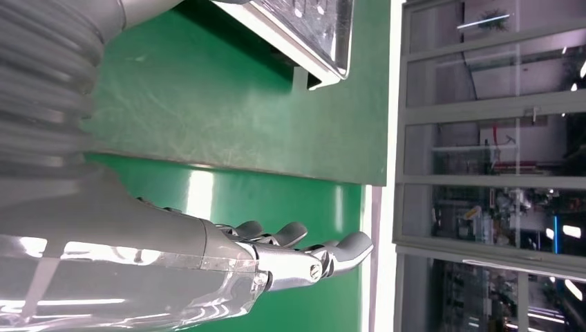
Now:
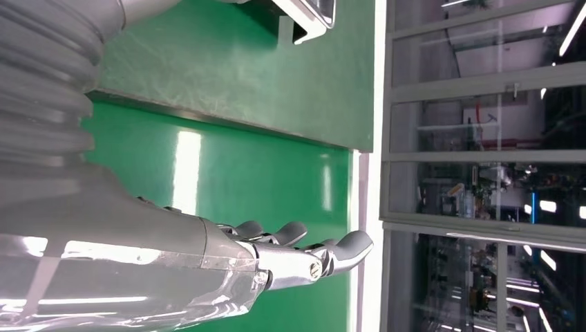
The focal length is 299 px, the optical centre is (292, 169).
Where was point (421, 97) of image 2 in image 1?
[435, 119]
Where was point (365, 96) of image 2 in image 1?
[379, 130]
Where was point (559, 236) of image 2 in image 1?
[581, 267]
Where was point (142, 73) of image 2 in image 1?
[159, 133]
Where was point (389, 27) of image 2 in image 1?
[404, 49]
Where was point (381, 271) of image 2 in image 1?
[394, 295]
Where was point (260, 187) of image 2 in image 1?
[271, 227]
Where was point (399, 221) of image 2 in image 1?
[413, 245]
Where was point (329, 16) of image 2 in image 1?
[344, 67]
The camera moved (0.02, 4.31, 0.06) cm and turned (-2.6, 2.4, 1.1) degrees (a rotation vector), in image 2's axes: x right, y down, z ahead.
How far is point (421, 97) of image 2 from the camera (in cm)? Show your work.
In image 1: (435, 119)
Lens distortion: small
Corrected for the turn = (435, 119) rotated by (2.6, -2.4, -1.1) degrees = (420, 103)
Shift in y = 103 - 97 = 6 px, too small to triangulate
Depth ≈ 243.9 cm
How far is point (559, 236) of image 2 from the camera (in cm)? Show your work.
In image 1: (581, 267)
Lens distortion: small
Corrected for the turn = (581, 267) rotated by (2.6, -2.4, -1.1) degrees = (556, 244)
Shift in y = 244 - 236 = 8 px, too small to triangulate
Depth ≈ 192.2 cm
